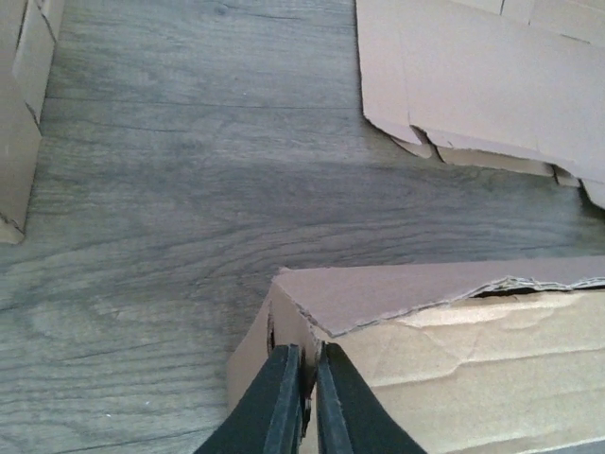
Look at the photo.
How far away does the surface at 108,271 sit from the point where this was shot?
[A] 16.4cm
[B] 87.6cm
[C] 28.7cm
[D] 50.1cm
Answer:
[C] 28.7cm
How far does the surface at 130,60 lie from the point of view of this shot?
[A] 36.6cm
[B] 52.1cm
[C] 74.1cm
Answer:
[A] 36.6cm
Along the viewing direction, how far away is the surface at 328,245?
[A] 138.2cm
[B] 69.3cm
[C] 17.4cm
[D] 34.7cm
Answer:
[D] 34.7cm
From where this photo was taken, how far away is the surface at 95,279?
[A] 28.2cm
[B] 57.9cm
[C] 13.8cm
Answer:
[A] 28.2cm
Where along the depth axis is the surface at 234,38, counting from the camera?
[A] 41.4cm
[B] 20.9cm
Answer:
[A] 41.4cm
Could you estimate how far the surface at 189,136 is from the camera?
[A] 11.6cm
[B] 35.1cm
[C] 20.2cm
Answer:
[B] 35.1cm
